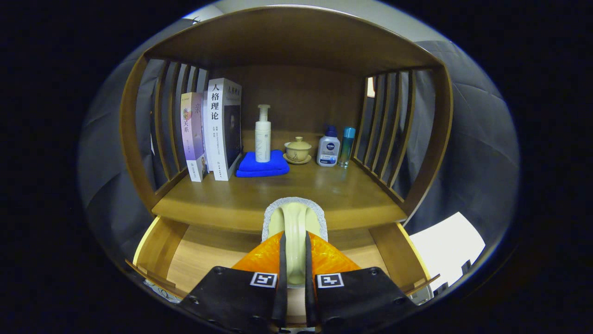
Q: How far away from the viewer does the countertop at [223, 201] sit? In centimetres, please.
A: 26.0
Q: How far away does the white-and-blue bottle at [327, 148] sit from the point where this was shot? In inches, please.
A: 16.5
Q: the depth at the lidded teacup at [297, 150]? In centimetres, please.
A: 41.5
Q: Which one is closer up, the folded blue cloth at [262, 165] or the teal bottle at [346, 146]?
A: folded blue cloth
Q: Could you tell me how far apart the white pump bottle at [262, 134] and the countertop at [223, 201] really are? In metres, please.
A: 0.216
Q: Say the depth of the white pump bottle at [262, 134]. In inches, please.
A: 14.7
